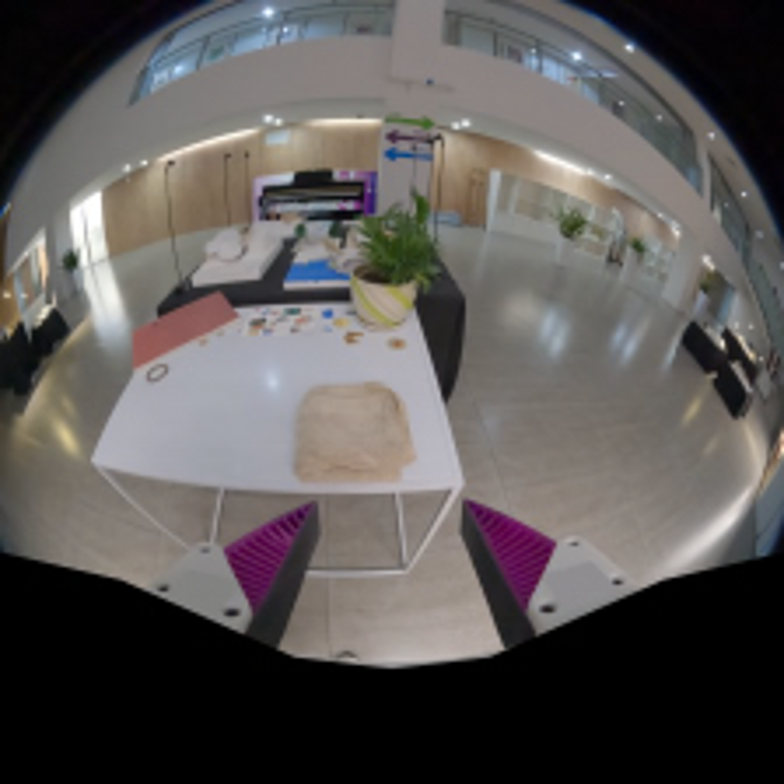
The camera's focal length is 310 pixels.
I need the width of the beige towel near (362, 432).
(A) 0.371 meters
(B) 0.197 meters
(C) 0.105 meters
(B) 0.197 meters
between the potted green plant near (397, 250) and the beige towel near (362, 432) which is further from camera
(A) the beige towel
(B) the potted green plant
(B) the potted green plant
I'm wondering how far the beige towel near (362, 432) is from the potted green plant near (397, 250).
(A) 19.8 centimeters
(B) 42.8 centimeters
(B) 42.8 centimeters
